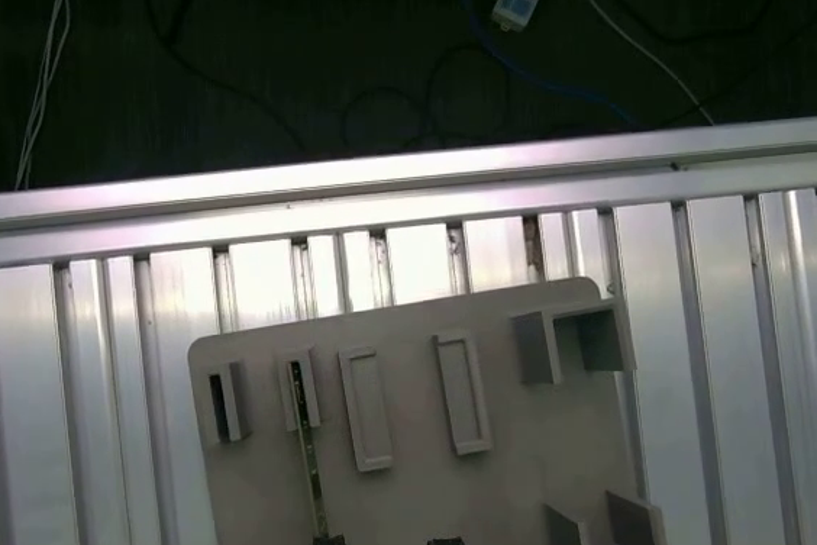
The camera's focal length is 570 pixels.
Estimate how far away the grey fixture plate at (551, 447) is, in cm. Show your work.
Actual span ≈ 20.8 cm
Edges: (216, 525), (631, 458)
Span in the image = √((631 - 216)² + (525 - 458)²) = 420 px
Distance = focal length · actual span / span in the image = 570 · 20.8 / 420 = 28.2 cm
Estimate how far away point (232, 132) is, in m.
1.127
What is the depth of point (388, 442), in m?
0.272
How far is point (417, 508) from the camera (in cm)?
28.1
